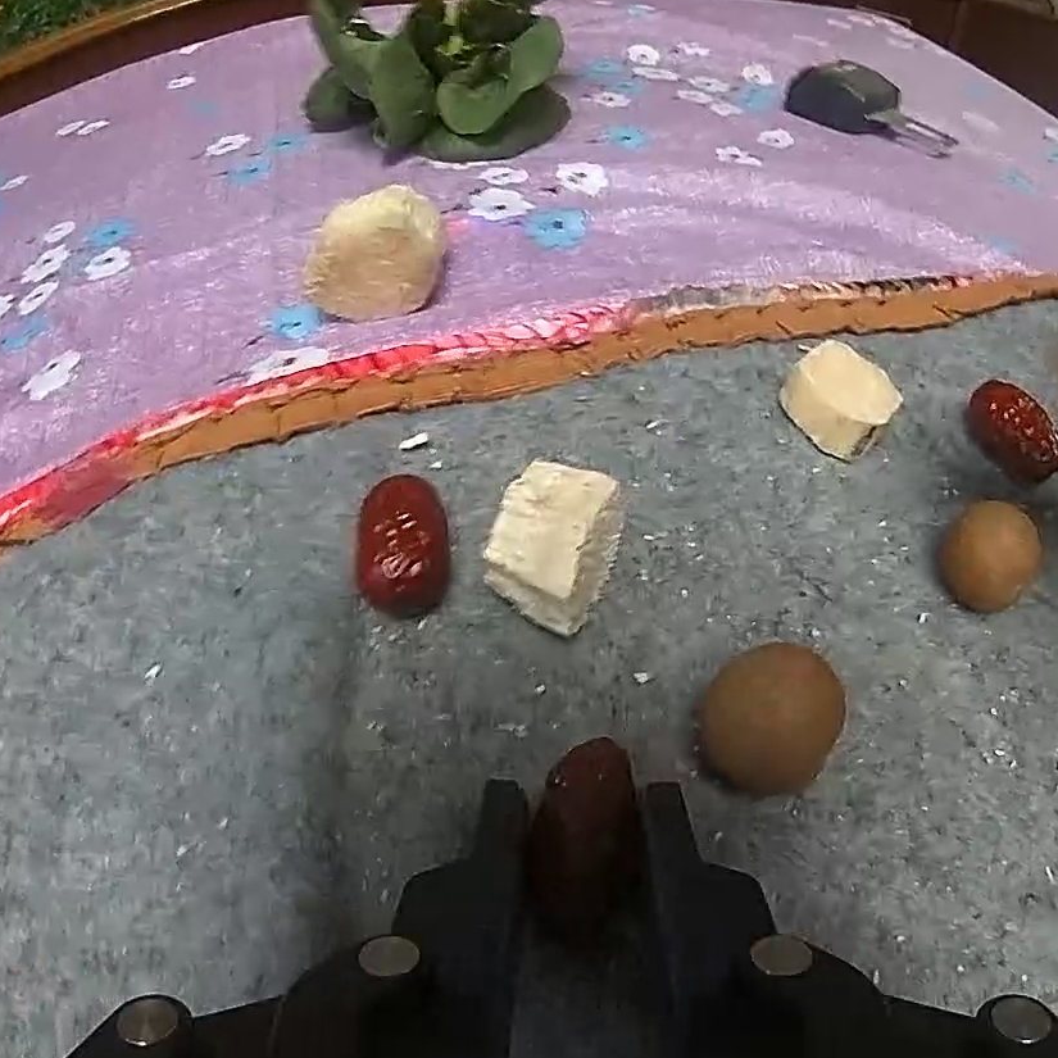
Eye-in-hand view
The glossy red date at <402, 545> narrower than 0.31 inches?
no

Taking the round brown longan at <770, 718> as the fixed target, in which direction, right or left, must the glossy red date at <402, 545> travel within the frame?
right

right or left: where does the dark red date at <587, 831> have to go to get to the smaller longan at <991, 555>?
right

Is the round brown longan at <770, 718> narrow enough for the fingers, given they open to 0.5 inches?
no

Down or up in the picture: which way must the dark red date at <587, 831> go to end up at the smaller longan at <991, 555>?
up

